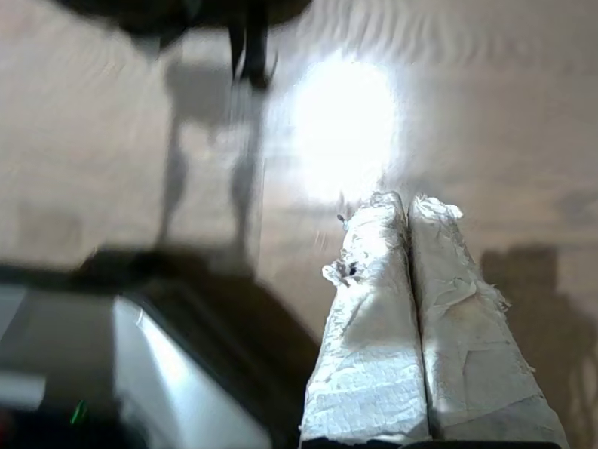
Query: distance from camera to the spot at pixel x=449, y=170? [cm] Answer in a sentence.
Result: Seen from the camera, the spot at pixel x=449, y=170 lies at a depth of 55.9 cm.
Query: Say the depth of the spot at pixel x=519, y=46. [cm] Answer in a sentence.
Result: The depth of the spot at pixel x=519, y=46 is 53.3 cm.
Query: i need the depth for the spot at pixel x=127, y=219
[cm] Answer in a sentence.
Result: From the lens, the spot at pixel x=127, y=219 is about 66.7 cm away.
